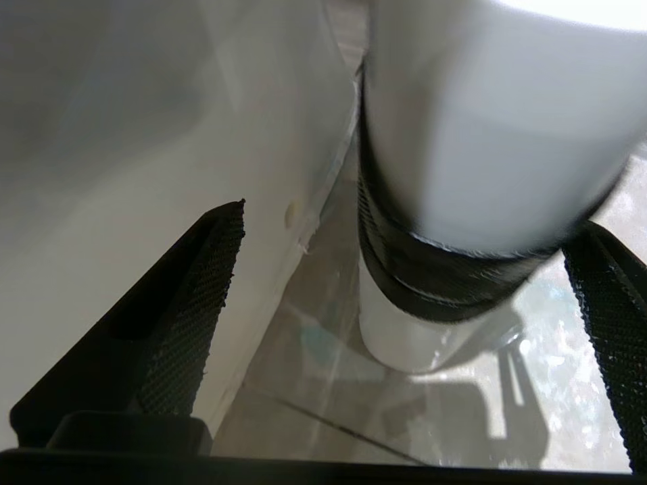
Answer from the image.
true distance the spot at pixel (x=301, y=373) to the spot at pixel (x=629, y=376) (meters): 0.192
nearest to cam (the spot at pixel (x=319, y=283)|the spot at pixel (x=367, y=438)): spot at pixel (x=367, y=438)
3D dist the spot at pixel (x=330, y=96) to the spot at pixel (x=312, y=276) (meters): 0.120
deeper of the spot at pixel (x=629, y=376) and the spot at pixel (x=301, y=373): spot at pixel (x=301, y=373)
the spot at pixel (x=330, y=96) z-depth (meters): 0.289
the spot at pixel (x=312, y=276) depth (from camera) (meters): 0.285
